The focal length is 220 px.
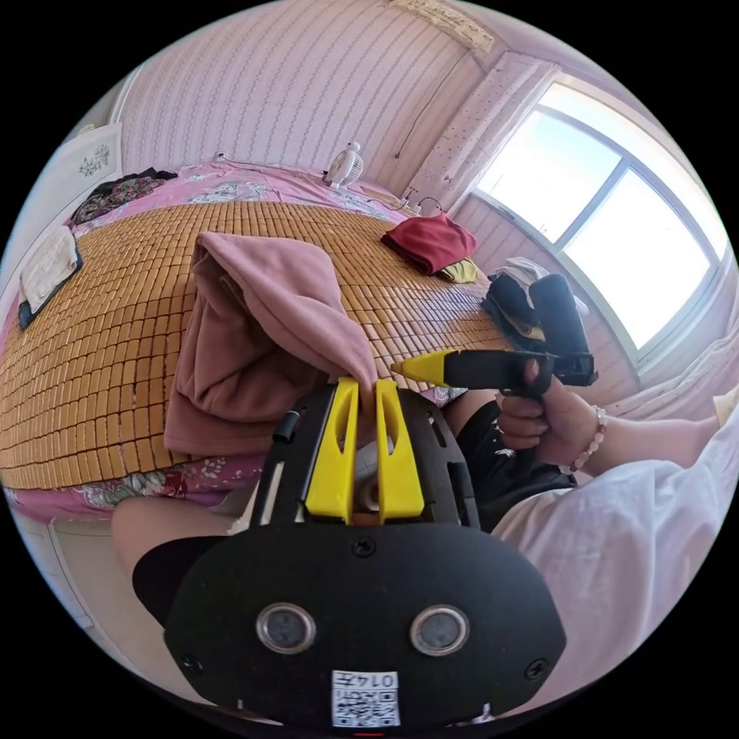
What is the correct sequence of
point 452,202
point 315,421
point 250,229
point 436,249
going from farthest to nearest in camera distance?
point 452,202, point 436,249, point 250,229, point 315,421

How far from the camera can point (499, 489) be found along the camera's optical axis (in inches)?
10.93

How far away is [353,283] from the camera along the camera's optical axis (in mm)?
520

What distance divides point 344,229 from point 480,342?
63.3 centimetres

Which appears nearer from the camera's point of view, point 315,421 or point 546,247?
point 315,421

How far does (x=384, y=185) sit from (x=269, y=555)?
260.4 centimetres

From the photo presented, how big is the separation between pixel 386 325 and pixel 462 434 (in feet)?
0.964

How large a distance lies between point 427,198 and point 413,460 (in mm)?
2340

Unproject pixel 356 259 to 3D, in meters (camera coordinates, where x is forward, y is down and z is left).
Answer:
(0.599, -0.353, 0.046)

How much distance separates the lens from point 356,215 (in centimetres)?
86.0

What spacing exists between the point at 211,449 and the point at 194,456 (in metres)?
0.031

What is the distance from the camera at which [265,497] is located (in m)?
0.061

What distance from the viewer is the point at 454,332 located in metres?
0.595

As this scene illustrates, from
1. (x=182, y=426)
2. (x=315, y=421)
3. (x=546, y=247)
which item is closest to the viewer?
(x=315, y=421)

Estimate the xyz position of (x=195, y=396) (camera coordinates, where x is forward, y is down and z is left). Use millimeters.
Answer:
(209, 24, 212)

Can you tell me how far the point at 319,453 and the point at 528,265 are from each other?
0.883m

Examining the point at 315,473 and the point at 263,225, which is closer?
the point at 315,473

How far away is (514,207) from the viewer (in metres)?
1.362

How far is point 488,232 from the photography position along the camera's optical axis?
57.84 inches

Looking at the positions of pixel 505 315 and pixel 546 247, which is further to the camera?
pixel 546 247

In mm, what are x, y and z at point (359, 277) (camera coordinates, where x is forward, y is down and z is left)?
(547, -267, 30)

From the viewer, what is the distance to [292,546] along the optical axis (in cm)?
4.4

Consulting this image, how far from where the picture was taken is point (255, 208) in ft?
1.915
